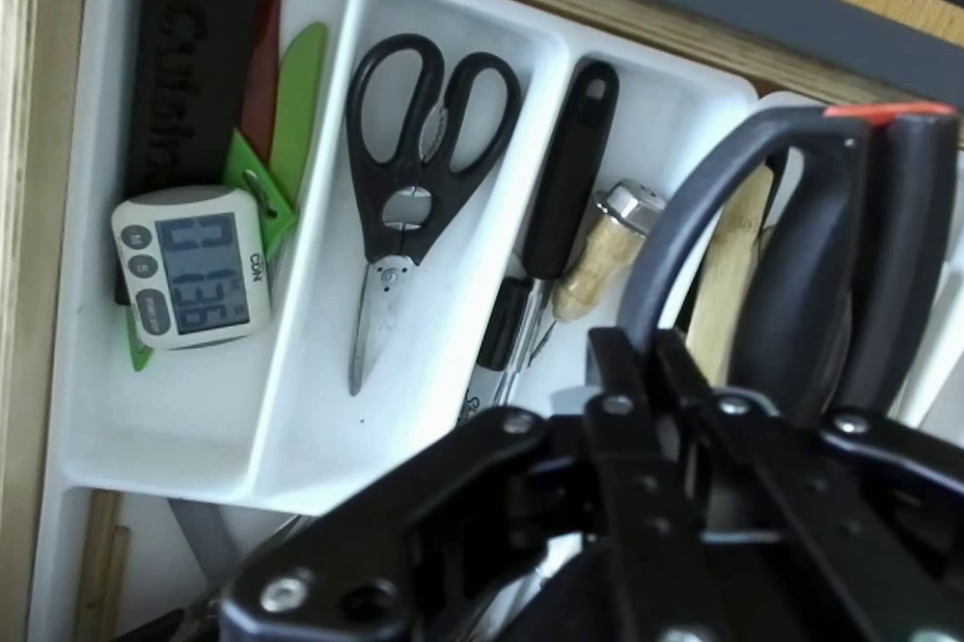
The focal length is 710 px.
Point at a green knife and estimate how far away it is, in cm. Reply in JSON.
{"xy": [304, 55], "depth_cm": 32.2}
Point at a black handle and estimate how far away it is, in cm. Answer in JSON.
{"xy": [587, 115], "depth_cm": 35.0}
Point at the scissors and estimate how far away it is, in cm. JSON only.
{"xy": [411, 180], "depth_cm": 34.1}
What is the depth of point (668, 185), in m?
0.374
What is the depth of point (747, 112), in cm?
33.6
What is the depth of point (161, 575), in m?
0.416
